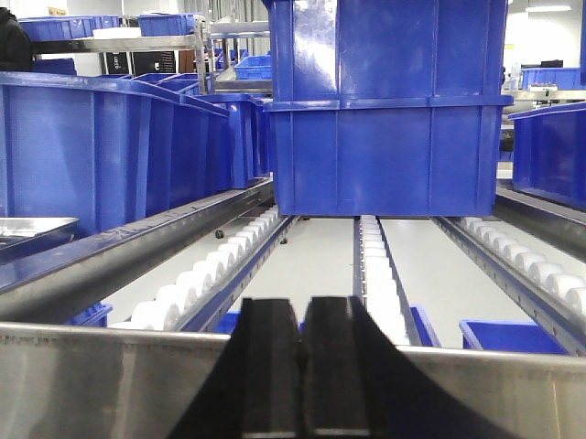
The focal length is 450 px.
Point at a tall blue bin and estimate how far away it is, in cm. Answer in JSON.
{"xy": [385, 119], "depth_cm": 62.1}
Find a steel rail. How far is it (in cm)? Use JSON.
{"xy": [111, 383], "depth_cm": 18.1}
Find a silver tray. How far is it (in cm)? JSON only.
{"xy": [27, 229], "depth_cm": 45.7}
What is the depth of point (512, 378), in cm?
17.2
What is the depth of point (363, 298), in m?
0.356
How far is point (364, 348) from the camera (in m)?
0.091
